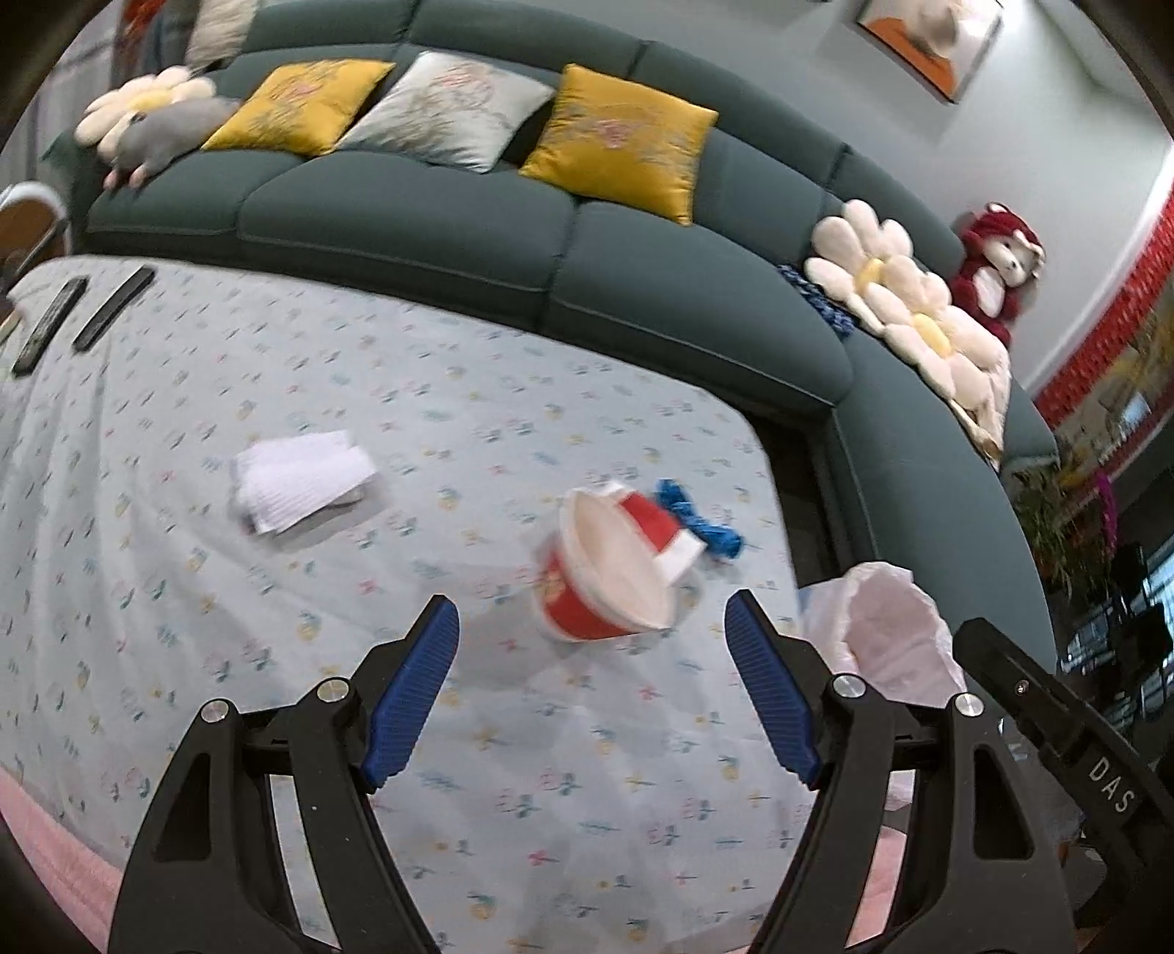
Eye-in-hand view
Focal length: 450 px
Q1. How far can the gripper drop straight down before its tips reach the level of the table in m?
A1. roughly 0.160 m

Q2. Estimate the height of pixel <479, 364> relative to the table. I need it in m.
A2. roughly 0.000 m

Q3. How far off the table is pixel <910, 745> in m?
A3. roughly 0.221 m

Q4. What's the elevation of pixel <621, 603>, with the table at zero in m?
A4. roughly 0.082 m

